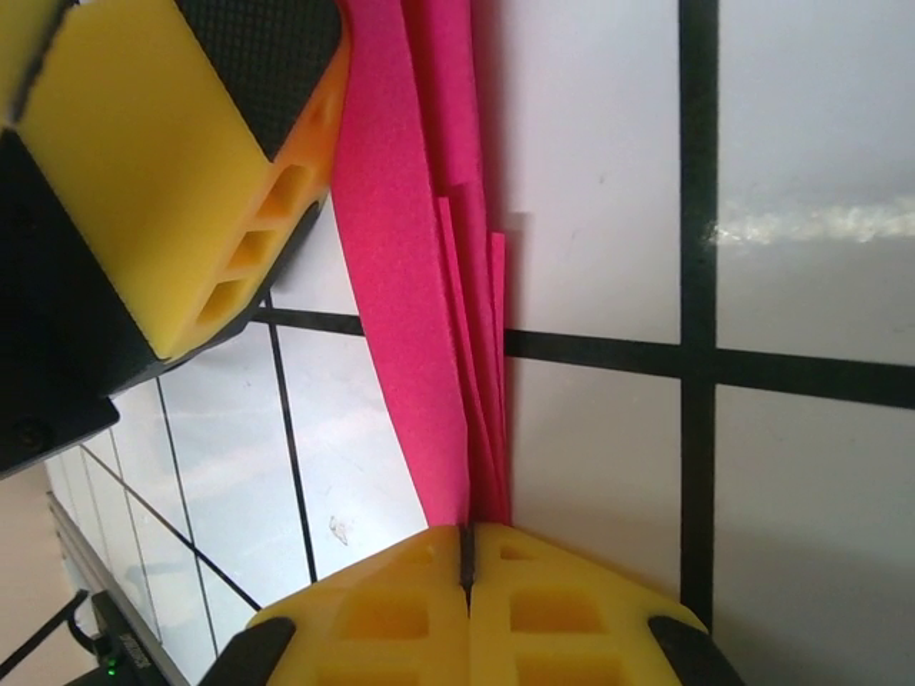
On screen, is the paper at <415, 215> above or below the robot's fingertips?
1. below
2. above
2. above
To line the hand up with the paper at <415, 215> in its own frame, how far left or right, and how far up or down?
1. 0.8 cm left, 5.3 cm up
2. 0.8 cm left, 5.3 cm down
1. 0.8 cm left, 5.3 cm up
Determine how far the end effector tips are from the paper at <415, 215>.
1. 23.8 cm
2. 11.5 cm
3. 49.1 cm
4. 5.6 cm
4. 5.6 cm
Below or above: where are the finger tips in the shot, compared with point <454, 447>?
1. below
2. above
1. below
